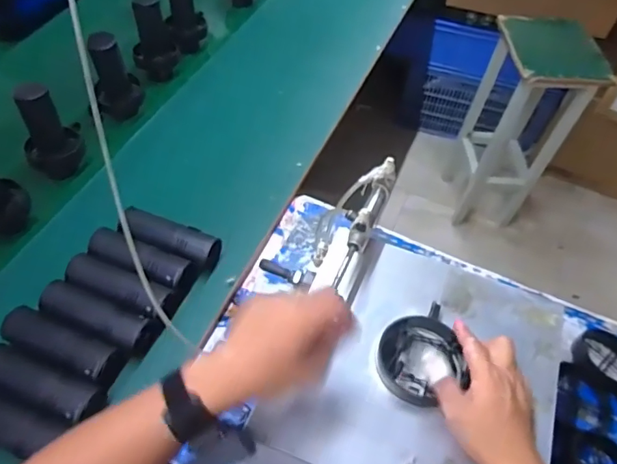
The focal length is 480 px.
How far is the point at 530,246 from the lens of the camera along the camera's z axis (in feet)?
5.888

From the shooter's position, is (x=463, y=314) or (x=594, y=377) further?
(x=594, y=377)

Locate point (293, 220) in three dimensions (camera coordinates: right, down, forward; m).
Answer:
(-0.028, -0.019, 0.863)

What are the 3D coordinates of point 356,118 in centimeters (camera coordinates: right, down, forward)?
(20.7, -48.6, 210.2)

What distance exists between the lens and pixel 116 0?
141.8 cm

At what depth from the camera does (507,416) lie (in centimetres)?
44.3

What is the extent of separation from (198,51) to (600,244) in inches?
57.90

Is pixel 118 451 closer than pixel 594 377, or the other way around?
pixel 118 451

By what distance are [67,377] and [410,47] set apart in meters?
1.725

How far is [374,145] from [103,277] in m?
1.644

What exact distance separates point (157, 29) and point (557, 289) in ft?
5.148

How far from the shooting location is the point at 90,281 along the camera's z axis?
67.6 cm

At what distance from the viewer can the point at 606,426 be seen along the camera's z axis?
0.662 meters

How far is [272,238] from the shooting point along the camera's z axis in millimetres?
835

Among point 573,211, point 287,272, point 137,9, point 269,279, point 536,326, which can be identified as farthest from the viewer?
point 573,211

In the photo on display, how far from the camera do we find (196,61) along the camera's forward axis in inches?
44.42

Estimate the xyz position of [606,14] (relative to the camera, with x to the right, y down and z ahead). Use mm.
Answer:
(947, -689, 1597)

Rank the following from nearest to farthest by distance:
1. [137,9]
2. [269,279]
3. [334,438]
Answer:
1. [334,438]
2. [269,279]
3. [137,9]

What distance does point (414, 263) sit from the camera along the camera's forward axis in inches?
24.74

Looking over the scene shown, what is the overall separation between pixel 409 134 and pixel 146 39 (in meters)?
1.403

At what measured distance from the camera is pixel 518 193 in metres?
1.732

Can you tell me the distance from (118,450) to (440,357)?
31.1cm

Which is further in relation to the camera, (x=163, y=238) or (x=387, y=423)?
(x=163, y=238)
